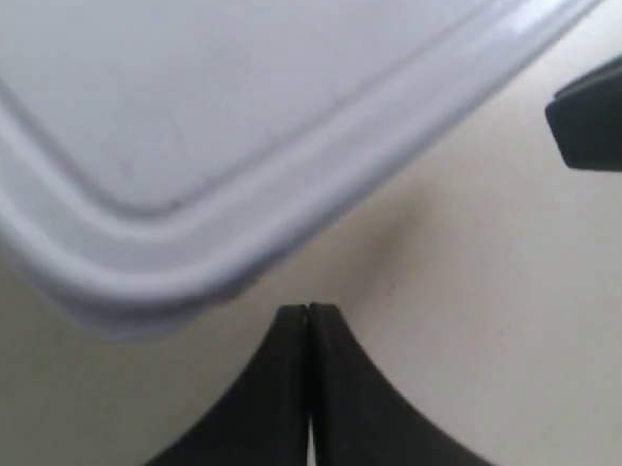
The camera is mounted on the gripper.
Query: Checking: how far is the point at (192,384) from my camera right now? Tell me briefly.
Result: Around 14.6 centimetres.
Query: Checking: how far is the point at (601,311) from my camera right now? Tell me briefly.
Result: Around 20.8 centimetres.
Query: Checking: how far is the point at (323,283) from my camera right now? Tell me briefly.
Result: Around 16.2 centimetres.
Query: Checking: how far is the point at (138,382) from my camera right now? Tell me briefly.
Result: Around 14.1 centimetres.
Query: Checking: how far is the point at (219,215) from my camera right now? Tell me briefly.
Result: Around 15.5 centimetres.
